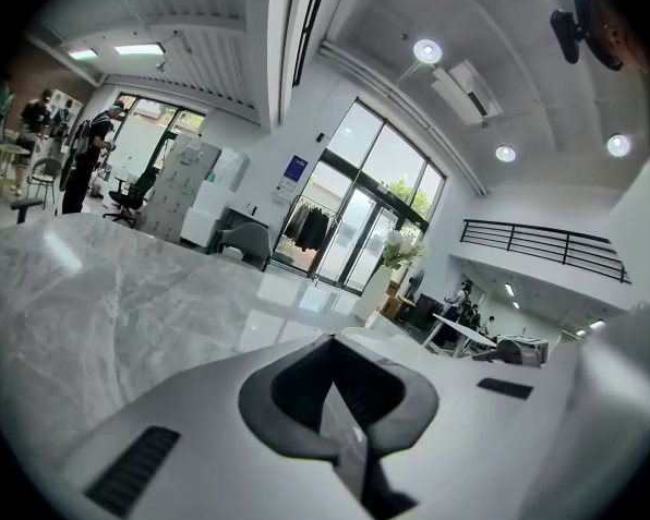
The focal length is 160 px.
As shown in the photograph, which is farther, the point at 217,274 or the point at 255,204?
the point at 255,204

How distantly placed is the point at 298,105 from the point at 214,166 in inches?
82.83

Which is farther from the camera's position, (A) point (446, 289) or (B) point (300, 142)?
(A) point (446, 289)

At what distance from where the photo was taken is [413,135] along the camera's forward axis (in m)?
3.397

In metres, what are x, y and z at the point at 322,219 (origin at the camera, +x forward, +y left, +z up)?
(3.022, 0.053, 0.754)

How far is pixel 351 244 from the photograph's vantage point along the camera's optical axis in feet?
12.972

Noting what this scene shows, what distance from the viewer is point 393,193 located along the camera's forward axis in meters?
3.825

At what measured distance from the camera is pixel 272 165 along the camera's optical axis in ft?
9.156

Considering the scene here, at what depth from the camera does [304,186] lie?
10.051 feet

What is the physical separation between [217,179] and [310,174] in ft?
5.555

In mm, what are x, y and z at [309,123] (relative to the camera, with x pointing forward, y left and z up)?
(2770, 340, 2768)

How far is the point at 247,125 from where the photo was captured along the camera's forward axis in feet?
8.140

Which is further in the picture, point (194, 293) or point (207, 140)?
point (207, 140)

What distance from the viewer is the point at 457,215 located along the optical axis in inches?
164.31

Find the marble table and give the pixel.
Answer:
[113, 294]

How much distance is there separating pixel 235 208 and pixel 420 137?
4.722m

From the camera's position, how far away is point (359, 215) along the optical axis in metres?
3.839

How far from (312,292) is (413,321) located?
14.225 ft
